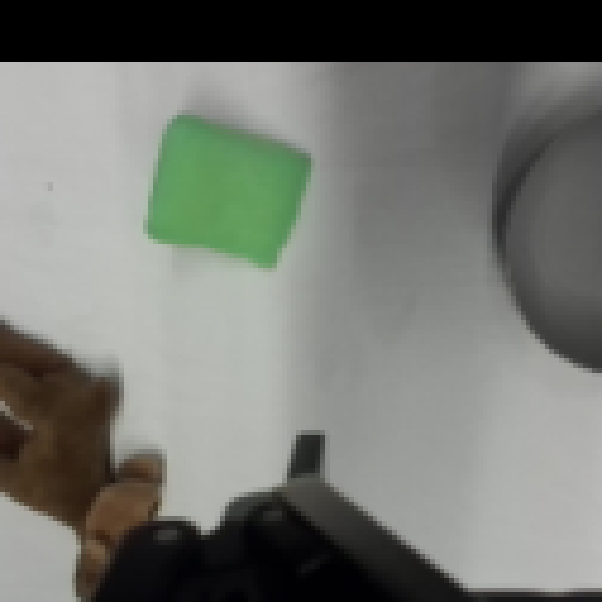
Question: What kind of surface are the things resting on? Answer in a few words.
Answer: A plain, pale surface

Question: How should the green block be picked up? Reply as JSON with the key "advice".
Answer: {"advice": "Line the jaws up with two opposite sides, close them gently, then lift straight up."}

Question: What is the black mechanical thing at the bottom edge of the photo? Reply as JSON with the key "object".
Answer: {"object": "gripper"}

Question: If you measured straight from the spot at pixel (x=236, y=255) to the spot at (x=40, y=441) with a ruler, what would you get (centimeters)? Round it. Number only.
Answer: 19

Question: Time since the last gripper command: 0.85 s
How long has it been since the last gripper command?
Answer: It has been 0.85 s since the last gripper command.

